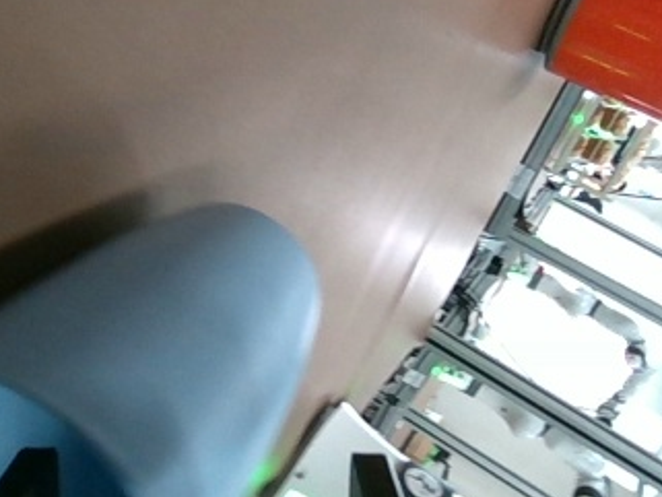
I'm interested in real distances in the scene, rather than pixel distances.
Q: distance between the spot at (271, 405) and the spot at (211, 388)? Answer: Best guess: 3 centimetres.
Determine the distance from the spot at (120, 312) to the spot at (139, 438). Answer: They're about 3 centimetres apart.
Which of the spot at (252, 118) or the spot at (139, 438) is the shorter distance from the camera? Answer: The spot at (139, 438) is the nearer one.
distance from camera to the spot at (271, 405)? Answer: About 20 centimetres from the camera.
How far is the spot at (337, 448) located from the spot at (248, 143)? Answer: Looks like 58 centimetres.
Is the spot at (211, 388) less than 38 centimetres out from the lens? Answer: yes
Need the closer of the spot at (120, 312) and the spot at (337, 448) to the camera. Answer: The spot at (120, 312) is closer to the camera.
